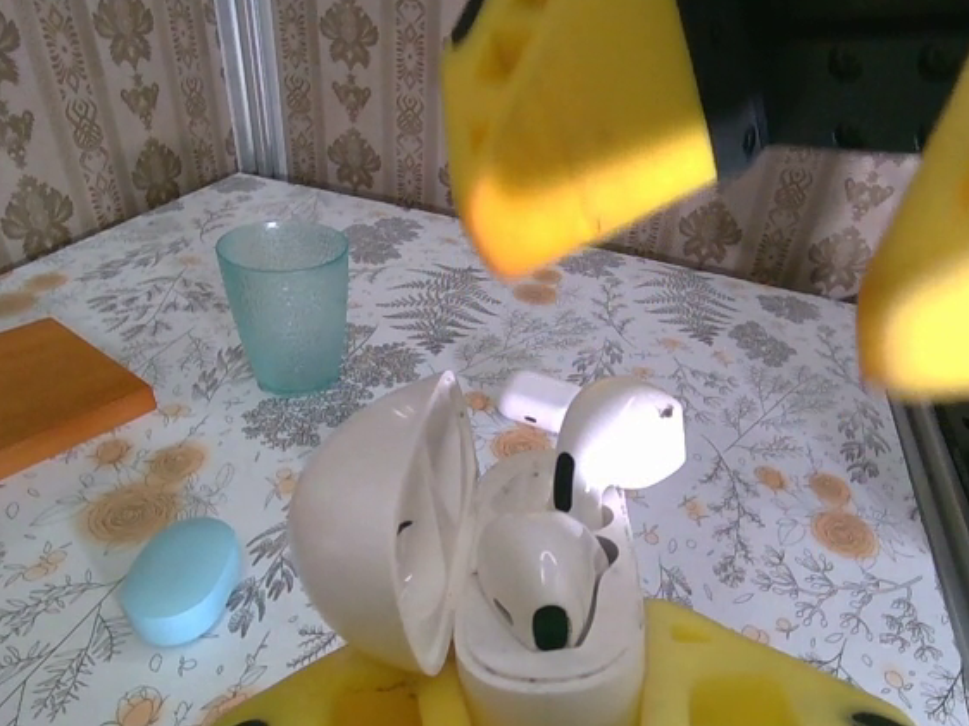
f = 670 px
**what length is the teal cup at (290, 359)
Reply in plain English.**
That's around 0.112 meters.

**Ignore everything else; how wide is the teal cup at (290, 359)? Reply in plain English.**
The teal cup at (290, 359): about 0.066 meters.

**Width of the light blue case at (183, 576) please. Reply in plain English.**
I'd say 0.045 meters.

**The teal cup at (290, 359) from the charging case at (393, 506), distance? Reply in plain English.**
0.391 meters

